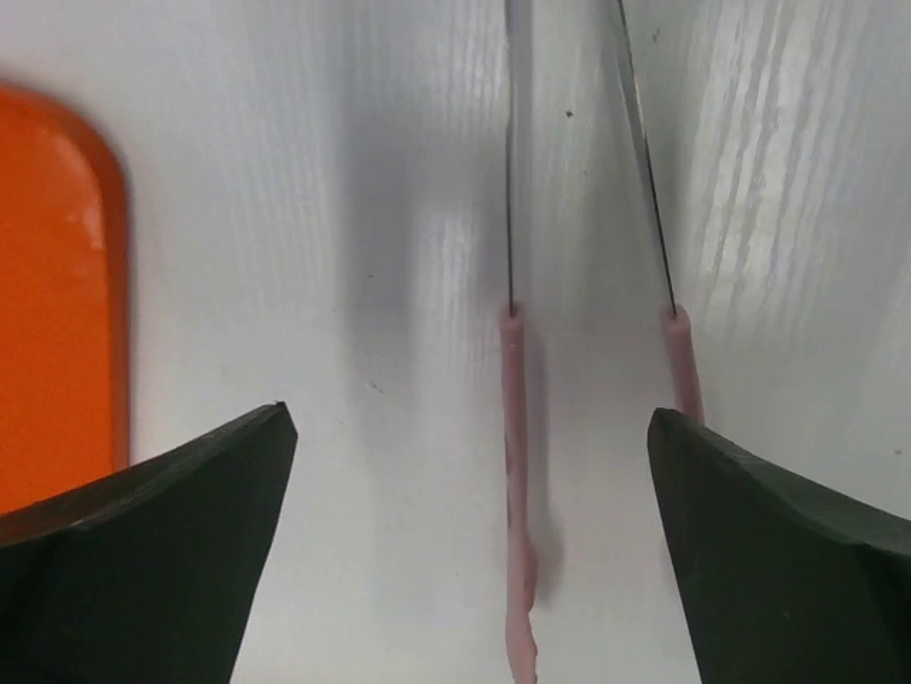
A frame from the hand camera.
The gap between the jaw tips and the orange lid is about 16 cm.
